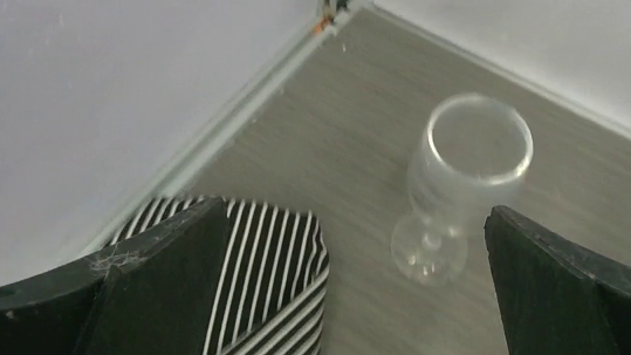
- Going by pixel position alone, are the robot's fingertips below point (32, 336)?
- No
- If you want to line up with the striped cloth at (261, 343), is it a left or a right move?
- Left
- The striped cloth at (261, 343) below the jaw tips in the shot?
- Yes
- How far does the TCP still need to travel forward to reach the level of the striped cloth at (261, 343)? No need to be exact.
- Around 2 centimeters
